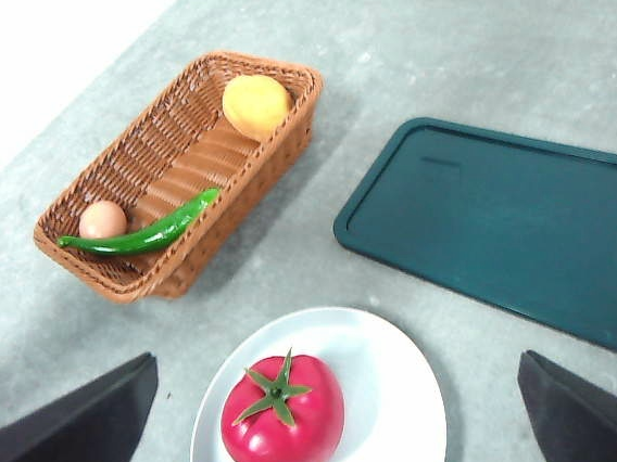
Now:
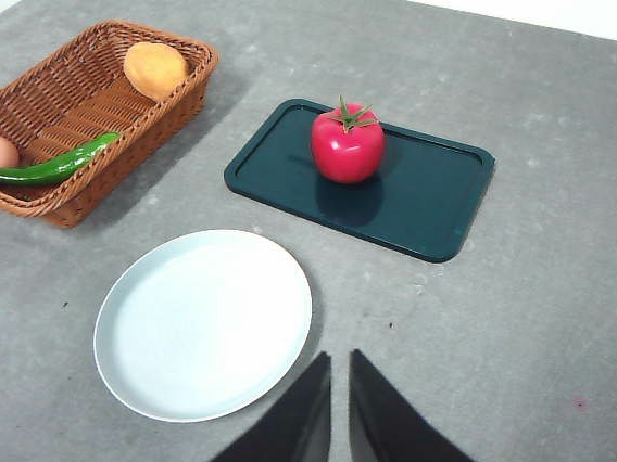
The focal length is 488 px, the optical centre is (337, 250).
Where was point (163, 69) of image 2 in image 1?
[262, 108]
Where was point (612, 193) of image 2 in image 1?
out of view
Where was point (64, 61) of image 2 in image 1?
[166, 106]
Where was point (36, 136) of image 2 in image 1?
[144, 191]
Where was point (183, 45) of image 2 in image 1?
[284, 71]
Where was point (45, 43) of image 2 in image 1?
[156, 82]
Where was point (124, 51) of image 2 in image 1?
[225, 86]
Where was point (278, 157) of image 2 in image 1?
[398, 199]
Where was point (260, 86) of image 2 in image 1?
[375, 104]
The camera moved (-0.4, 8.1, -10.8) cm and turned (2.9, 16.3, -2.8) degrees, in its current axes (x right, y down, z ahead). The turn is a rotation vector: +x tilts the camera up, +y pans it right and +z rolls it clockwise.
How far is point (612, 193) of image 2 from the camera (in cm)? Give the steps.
Match in image 1: out of view, so can't triangulate
Estimated depth ≈ 50.3 cm
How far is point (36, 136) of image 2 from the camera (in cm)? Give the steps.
Match in image 1: (144, 191)
Lens distortion: small
Corrected for the turn = (144, 191) rotated by (-2.9, -16.3, 2.8) degrees = (-37, 193)
Parallax in x = -37 - 36 = -73 px
Pixels from centre = -37 - 337 = -374 px
Depth = (focal length · move right - pixels from centre · move ahead) / parallax = (488 · (-0.4) - (-374) · (-10.8)) / (-73) = (-195.2 - 4039.2) / (-73) = -4234.4 / (-73) = 58.0 cm
